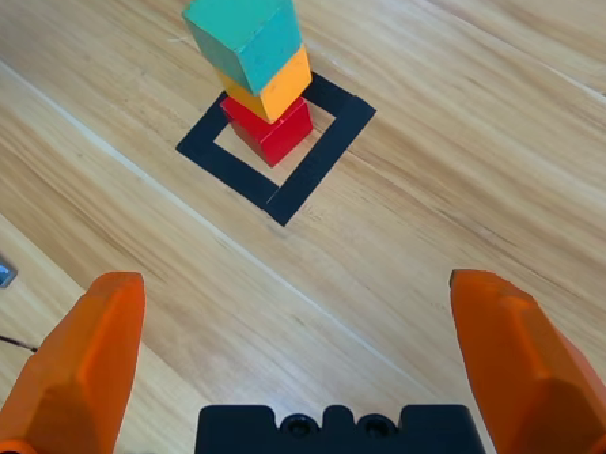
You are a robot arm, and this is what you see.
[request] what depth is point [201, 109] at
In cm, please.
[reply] It's about 39.1 centimeters away.
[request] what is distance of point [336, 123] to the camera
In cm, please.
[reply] Approximately 37.3 centimeters.
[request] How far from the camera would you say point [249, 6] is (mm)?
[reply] That's 266 millimeters.
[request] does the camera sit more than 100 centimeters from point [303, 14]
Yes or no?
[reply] no
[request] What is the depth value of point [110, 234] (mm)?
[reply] Looks like 373 millimeters.
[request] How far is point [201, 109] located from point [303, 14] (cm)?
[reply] Roughly 10.3 centimeters.
